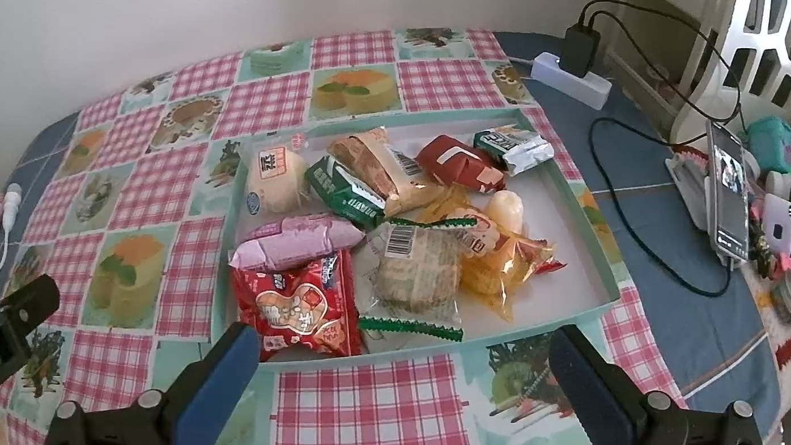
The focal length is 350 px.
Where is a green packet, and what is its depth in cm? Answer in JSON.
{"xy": [347, 195], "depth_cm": 23.9}
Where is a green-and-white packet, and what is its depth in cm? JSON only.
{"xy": [514, 149], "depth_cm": 28.4}
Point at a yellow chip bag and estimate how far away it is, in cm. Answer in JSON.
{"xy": [500, 268], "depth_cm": 21.6}
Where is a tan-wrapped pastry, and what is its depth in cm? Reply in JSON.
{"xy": [381, 164], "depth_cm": 28.2}
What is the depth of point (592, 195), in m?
0.31
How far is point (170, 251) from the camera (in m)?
0.28
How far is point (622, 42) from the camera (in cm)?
49.8
